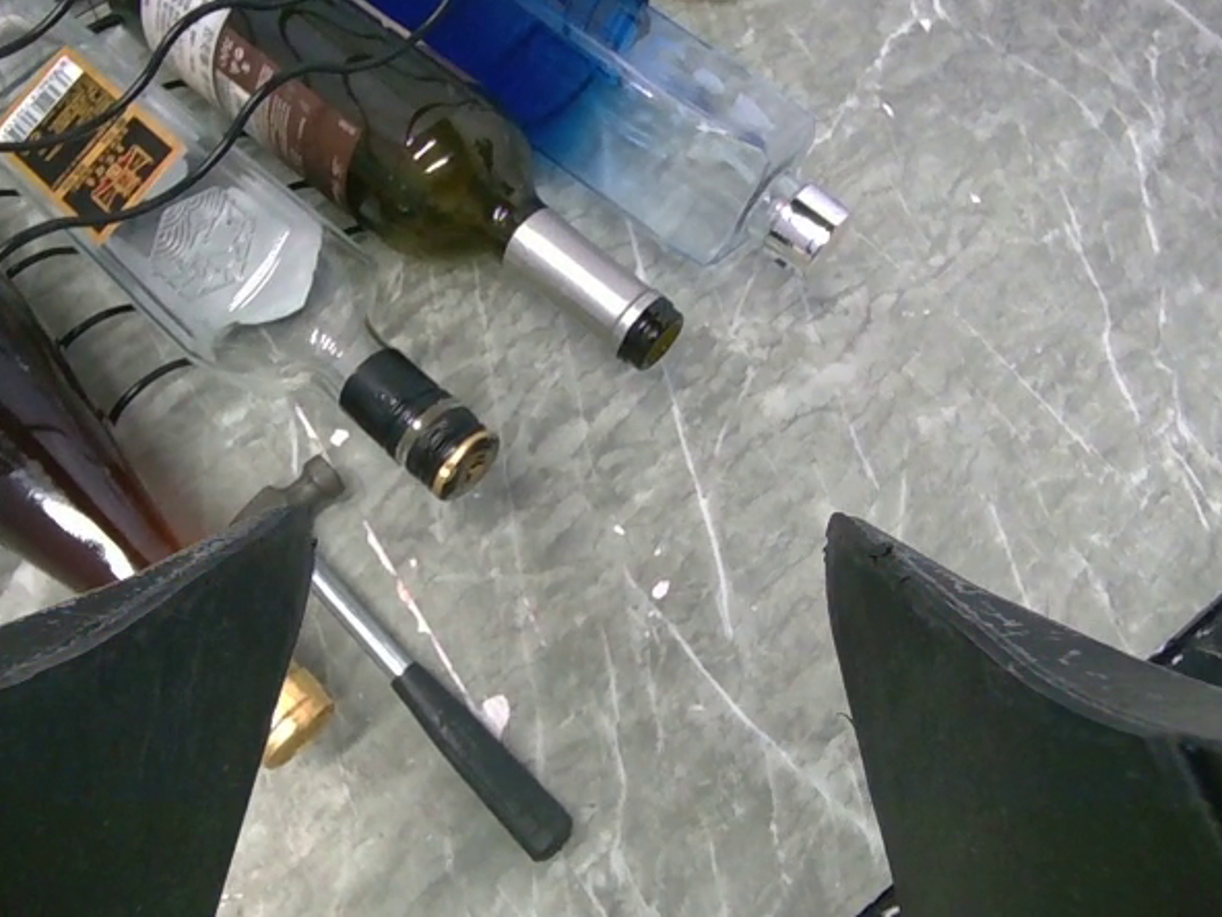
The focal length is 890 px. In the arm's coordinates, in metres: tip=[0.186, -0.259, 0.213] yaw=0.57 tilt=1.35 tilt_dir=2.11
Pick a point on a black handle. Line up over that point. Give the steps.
Black handle: at (510, 792)
Spot straight below the gripper: (500, 715)
Gap right in the picture: about 0.004 m
Gap up in the picture: about -0.027 m
Picture right, in the arm's axes = (cos(yaw), sin(yaw)) = (cos(0.57), sin(0.57)) = (0.842, 0.540)
Picture up, in the arm's axes = (-sin(yaw), cos(yaw)) = (-0.540, 0.842)
Move = gap right * picture right + gap up * picture up = 0.004 * (0.842, 0.540) + (-0.027) * (-0.540, 0.842) = (0.018, -0.021) m
Target = tip + move = (0.186, -0.259) + (0.018, -0.021) = (0.204, -0.280) m
Distance to move = sqrt(0.018^2 + (-0.021)^2) = 0.028 m
Lined up to begin with (within 0.02 m)? 0.028 >= 0.02, so no
